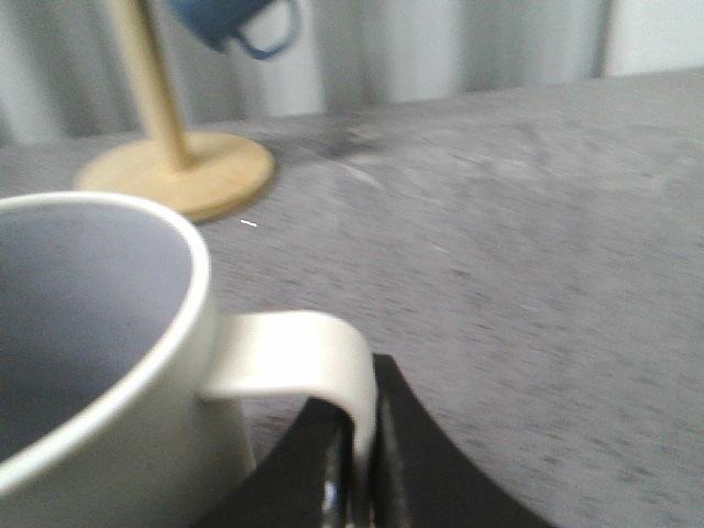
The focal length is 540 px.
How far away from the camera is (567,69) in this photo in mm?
531

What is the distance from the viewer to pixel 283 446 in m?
0.08

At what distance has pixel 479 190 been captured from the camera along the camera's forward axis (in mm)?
342

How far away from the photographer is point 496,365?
0.704ft

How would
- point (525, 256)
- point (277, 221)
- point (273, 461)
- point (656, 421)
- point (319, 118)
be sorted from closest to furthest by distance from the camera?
1. point (273, 461)
2. point (656, 421)
3. point (525, 256)
4. point (277, 221)
5. point (319, 118)

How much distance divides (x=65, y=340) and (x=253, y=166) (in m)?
0.26

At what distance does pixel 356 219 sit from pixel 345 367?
0.783ft

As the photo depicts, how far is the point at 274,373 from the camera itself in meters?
0.08

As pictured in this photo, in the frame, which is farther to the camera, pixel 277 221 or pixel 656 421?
pixel 277 221

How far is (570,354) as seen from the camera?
0.22m

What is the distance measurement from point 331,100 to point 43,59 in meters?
0.26

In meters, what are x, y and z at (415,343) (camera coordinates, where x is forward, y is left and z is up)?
(0.229, -0.028, -0.039)

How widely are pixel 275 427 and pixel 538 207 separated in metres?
0.20

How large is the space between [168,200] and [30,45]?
0.831 feet

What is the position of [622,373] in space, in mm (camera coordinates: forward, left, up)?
(206, -103, -46)

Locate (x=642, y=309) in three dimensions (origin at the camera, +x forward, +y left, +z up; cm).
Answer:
(23.6, -12.7, -2.5)

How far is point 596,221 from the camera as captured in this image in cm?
30.0

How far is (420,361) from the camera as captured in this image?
0.22 meters

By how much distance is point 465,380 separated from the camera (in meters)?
0.21

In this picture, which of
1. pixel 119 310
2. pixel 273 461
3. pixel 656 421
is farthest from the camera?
pixel 656 421

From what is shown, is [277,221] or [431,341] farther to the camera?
[277,221]

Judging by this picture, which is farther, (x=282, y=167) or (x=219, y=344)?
(x=282, y=167)

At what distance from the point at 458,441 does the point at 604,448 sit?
47 millimetres
